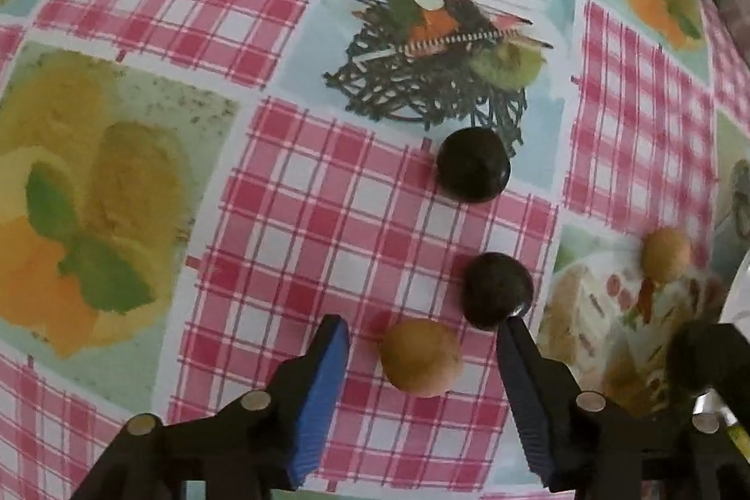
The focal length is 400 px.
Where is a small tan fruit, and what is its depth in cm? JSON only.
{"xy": [420, 356], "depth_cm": 11.5}
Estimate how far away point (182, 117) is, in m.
0.118
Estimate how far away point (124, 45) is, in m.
0.111
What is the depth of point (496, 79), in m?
0.158
